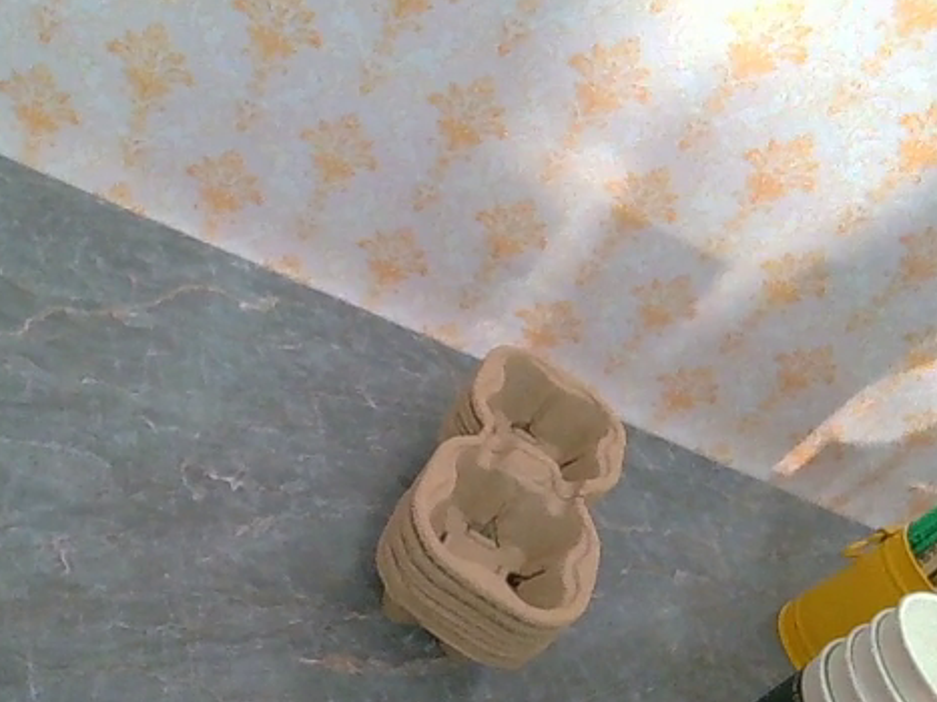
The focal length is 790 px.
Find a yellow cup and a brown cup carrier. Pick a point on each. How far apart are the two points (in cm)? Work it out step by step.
Yellow cup: pixel (885, 572), depth ≈ 52.3 cm
Brown cup carrier: pixel (488, 546), depth ≈ 45.6 cm
Gap across the image ≈ 27.8 cm
Depth gap = 52.3 - 45.6 = 6.7 cm
Distance = sqrt(gap across the image^2 + depth gap^2) = sqrt(27.8^2 + 6.7^2) = 28.6 cm
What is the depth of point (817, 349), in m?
0.650
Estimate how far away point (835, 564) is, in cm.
67.9
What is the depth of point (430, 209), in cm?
59.9
